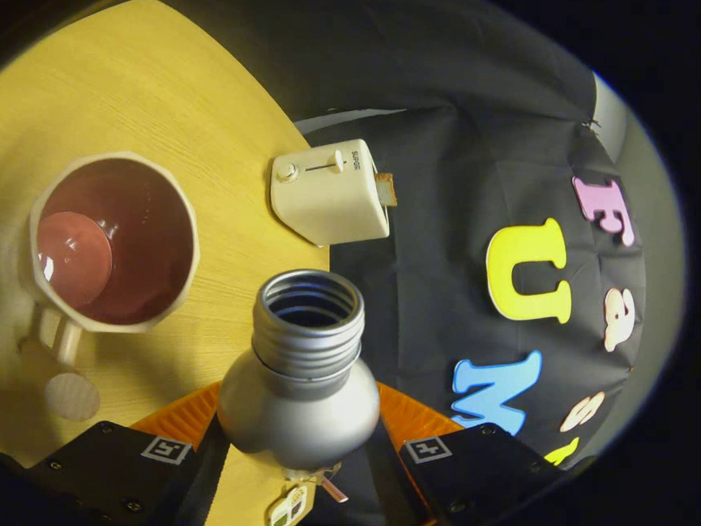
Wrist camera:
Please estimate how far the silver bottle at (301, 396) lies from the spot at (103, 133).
Approximately 26.9cm.

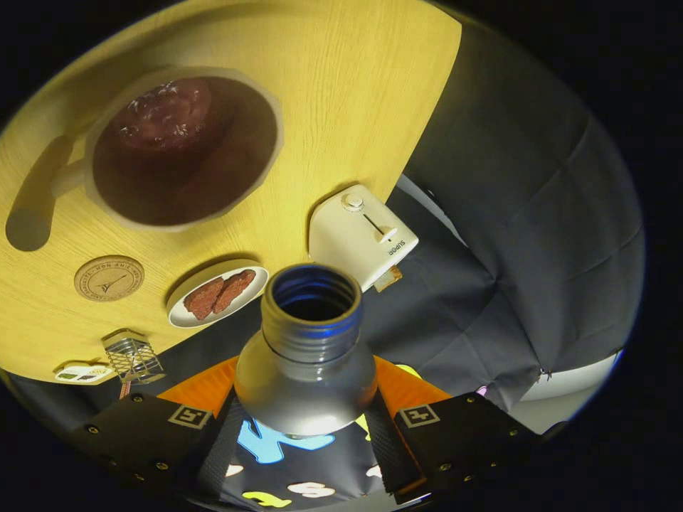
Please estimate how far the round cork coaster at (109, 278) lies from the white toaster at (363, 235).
Approximately 34.7cm.

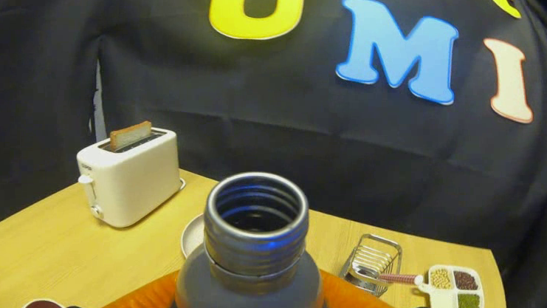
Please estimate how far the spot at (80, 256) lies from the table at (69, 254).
Approximately 3.0cm.

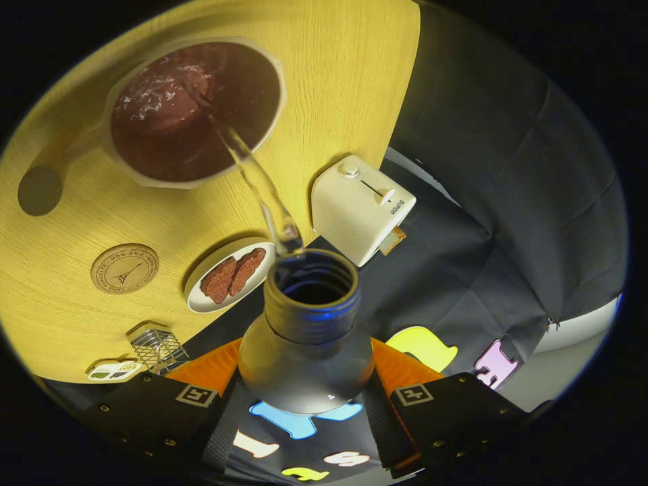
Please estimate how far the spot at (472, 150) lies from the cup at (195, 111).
Approximately 87.4cm.

